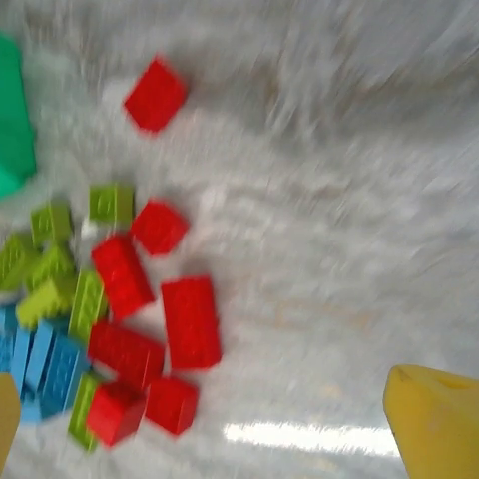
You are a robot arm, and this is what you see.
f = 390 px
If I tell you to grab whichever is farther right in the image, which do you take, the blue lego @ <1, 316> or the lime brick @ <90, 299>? the lime brick
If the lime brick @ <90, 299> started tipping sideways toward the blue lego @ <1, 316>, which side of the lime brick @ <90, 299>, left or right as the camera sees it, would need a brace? left
